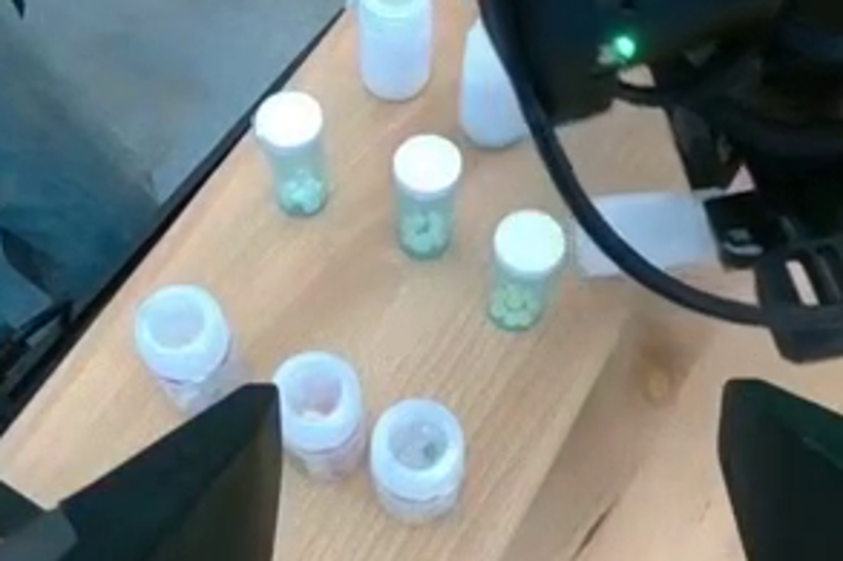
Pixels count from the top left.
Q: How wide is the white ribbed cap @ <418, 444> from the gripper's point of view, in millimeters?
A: 31
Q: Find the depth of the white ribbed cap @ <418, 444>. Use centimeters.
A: 32.2
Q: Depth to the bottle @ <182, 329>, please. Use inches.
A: 13.6
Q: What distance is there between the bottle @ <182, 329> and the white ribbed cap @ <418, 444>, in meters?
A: 0.101
